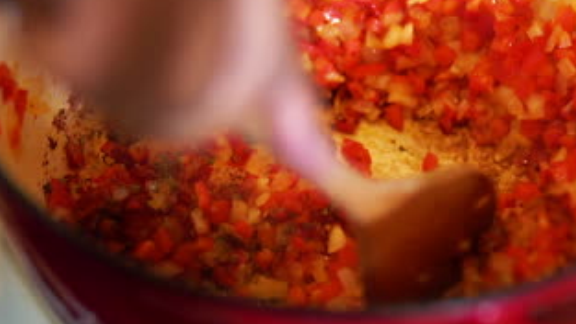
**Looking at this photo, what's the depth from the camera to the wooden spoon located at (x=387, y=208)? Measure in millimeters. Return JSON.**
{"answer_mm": 463}

